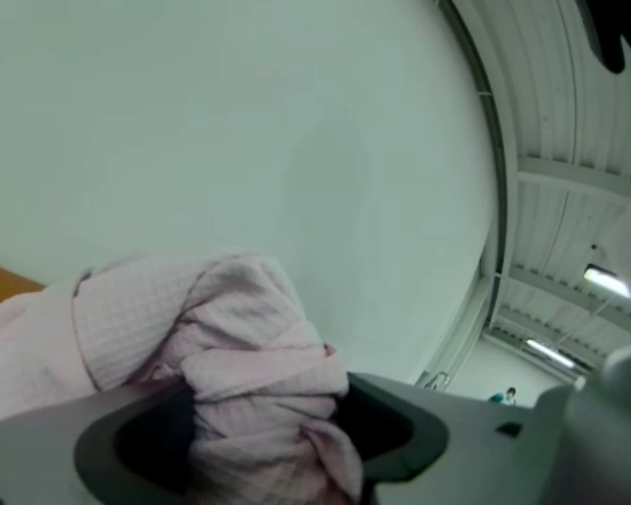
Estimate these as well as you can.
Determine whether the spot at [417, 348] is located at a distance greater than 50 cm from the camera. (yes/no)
yes
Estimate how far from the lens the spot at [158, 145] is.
~23.1 cm
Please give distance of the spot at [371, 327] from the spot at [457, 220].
~72.6 cm
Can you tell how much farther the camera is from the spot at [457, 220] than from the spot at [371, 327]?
~29.8 cm
